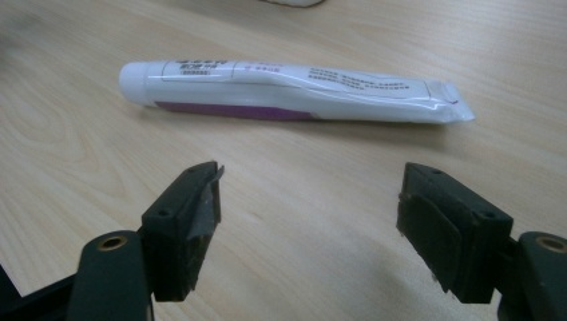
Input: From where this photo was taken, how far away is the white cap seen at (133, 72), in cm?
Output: 17.8 centimeters
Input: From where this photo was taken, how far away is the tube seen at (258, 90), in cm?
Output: 16.3 centimeters
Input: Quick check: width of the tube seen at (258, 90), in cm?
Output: 3.0 centimeters
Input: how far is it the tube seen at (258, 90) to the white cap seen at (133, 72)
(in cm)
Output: 8.1 centimeters
